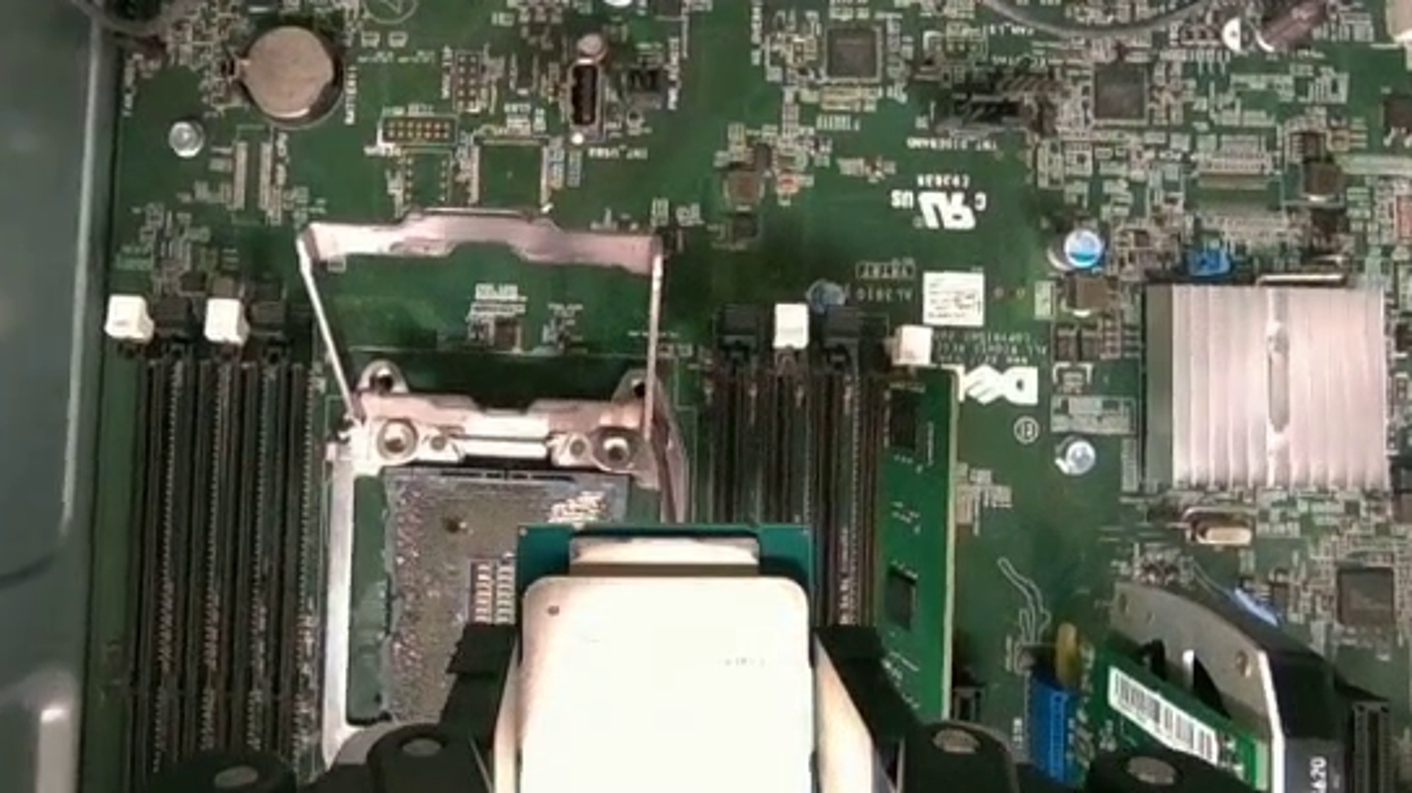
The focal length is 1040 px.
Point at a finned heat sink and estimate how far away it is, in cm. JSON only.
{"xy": [1262, 380], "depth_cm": 20.9}
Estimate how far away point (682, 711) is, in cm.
15.2
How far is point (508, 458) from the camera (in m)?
0.218
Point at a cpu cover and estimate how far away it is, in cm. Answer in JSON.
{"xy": [484, 243], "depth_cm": 22.6}
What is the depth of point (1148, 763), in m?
0.105
